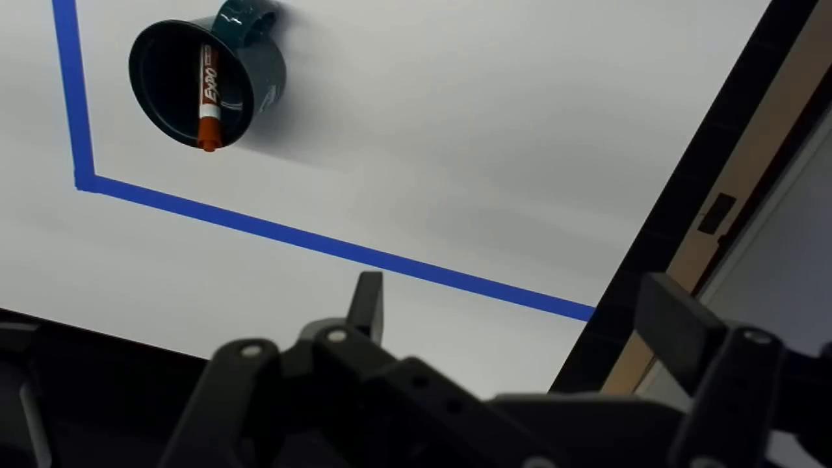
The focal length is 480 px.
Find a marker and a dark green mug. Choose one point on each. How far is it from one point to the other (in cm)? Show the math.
Marker: pixel (209, 142), depth: about 39.6 cm
Dark green mug: pixel (235, 31), depth: about 37.6 cm
Difference across the image: about 8.8 cm
Depth difference = 39.6 - 37.6 = 2.0 cm
Straight-line distance = sqrt(difference across the image^2 + depth difference^2) = sqrt(8.8^2 + 2.0^2) = 9.0 cm
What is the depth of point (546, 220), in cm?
51.8
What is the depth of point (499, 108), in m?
0.462
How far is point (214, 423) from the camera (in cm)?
8.7
